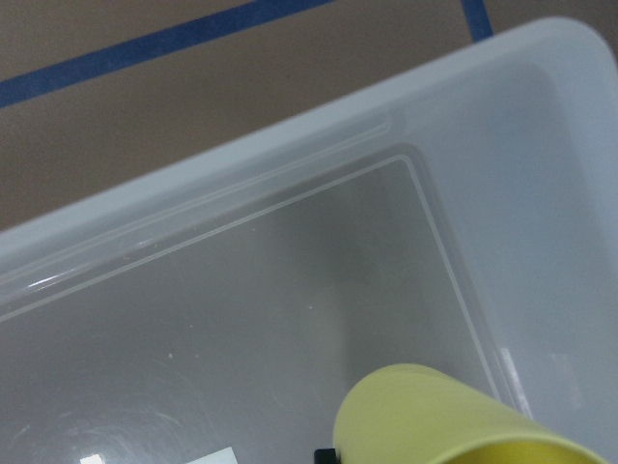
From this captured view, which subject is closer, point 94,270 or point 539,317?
point 94,270

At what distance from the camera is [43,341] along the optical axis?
188mm

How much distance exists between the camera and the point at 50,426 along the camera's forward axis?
0.191 meters

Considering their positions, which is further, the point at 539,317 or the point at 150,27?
the point at 539,317

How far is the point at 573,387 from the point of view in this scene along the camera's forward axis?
0.213m

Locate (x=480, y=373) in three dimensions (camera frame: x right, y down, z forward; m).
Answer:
(0.079, 0.064, 0.208)

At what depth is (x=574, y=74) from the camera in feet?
0.670

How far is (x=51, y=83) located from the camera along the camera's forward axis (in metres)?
0.182

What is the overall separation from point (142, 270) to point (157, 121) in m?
0.063

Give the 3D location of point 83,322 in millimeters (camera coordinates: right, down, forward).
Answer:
(-95, 37, 190)

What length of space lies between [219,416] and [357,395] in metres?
0.062

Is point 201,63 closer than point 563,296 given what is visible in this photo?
Yes

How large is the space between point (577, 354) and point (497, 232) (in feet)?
0.234

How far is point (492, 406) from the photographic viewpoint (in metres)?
0.176

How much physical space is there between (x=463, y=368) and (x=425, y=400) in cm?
5.5

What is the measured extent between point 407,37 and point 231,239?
11.7 centimetres

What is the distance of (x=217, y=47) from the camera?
18.8 cm

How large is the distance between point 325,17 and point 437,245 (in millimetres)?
110

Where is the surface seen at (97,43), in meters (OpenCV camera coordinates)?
(-0.087, -0.078, 0.183)

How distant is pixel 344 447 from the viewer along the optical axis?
156 mm

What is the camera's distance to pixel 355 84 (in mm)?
195
